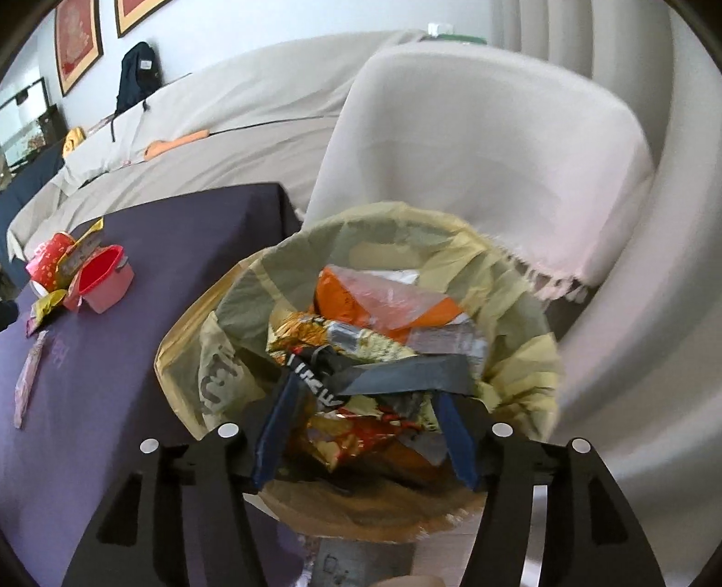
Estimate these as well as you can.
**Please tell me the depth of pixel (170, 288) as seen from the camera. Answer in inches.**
Approximately 7.8 in.

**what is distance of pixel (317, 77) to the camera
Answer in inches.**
Approximately 26.1 in.

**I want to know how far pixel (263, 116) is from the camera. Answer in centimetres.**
Approximately 75.7 cm.

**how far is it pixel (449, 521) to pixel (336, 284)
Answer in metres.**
Approximately 0.149 m.

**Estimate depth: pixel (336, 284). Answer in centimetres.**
Approximately 18.2 cm.

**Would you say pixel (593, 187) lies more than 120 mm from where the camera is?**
Yes.

